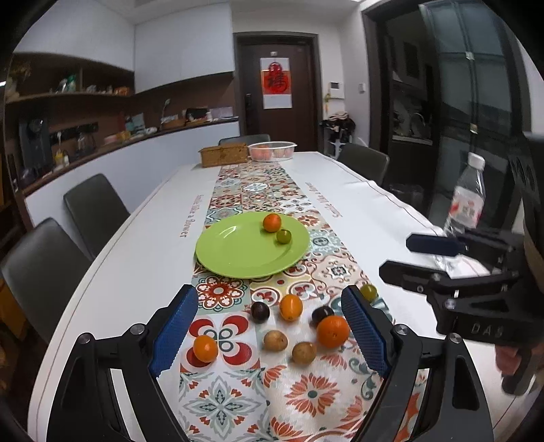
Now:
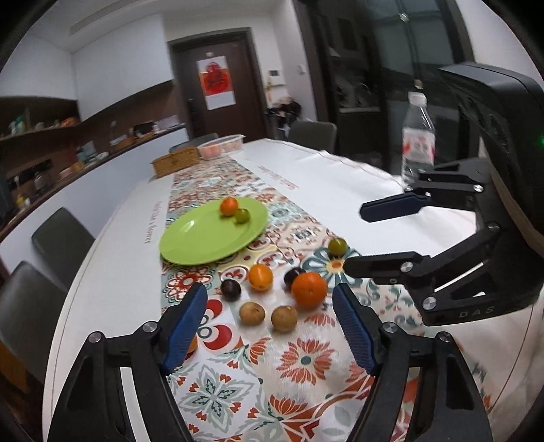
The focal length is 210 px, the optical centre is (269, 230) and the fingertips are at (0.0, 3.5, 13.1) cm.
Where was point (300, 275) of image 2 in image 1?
[328, 317]
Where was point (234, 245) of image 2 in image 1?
[270, 266]
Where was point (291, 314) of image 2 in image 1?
[311, 351]
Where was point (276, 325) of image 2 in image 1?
[295, 357]
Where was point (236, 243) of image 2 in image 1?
[273, 264]
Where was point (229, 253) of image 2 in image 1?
[265, 274]
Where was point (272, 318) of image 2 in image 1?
[293, 351]
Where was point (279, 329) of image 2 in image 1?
[296, 362]
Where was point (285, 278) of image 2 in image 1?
[314, 313]
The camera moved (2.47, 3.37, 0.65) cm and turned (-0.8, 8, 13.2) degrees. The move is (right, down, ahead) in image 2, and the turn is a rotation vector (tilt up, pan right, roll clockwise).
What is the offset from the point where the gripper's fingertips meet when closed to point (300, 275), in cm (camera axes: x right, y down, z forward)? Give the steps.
Same point in image 1: (328, 317)
Lens distortion: too large to triangulate
Depth by eye ≈ 22.5 cm
Right of the camera = (x - centre x) · depth / focal length = (300 - 269) · 22.5 / 210 = 3.3 cm
Down from the camera = (y - centre y) · depth / focal length = (275 - 230) · 22.5 / 210 = 4.8 cm
From the fingertips = (right, down, depth) - fingertips = (3.3, 4.8, 22.5) - (0.0, 3.5, 13.1) = (3.3, 1.3, 9.4) cm
Would the fingertips close on that exact spot? no
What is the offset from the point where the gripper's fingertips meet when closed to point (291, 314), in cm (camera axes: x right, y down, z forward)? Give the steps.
Same point in image 1: (311, 351)
Lens distortion: too large to triangulate
Depth by eye ≈ 20.0 cm
Right of the camera ≈ 2.2 cm
Down from the camera ≈ 8.4 cm
From the fingertips = (right, down, depth) - fingertips = (2.2, 8.4, 20.0) - (0.0, 3.5, 13.1) = (2.2, 4.9, 6.9) cm
Would the fingertips close on that exact spot? no
